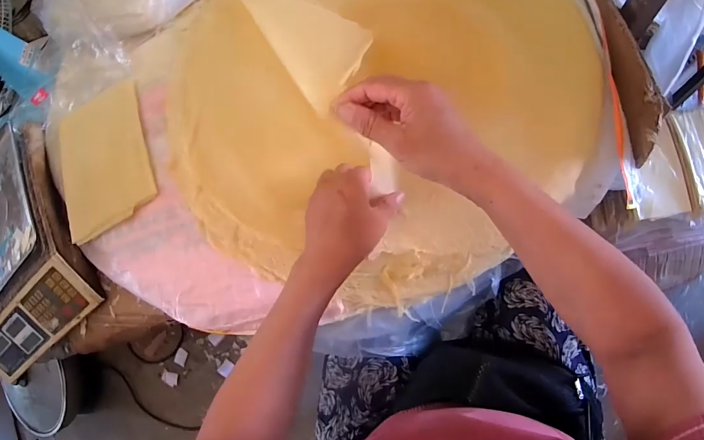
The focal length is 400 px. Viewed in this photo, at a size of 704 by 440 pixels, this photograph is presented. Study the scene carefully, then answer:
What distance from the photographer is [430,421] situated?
0.341 m

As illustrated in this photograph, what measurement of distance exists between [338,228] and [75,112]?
476mm

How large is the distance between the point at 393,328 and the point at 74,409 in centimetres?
93.0

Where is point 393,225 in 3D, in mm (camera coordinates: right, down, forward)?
(44, 6, 421)

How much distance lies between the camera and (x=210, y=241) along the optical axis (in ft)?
1.429

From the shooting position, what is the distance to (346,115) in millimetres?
308

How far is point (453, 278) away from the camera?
425 mm

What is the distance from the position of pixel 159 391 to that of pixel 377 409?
29.47 inches

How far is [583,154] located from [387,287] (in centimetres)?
28.6

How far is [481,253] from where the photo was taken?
41.6 centimetres

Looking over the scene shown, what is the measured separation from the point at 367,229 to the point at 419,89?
131mm

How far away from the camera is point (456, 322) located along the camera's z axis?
0.525 m

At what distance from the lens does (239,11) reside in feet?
1.624

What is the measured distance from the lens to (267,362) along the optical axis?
305 millimetres

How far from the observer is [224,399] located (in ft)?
0.977

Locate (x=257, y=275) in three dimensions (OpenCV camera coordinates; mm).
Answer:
(-103, 60, 426)

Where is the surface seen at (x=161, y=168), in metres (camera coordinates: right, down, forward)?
(-0.242, -0.064, 0.461)
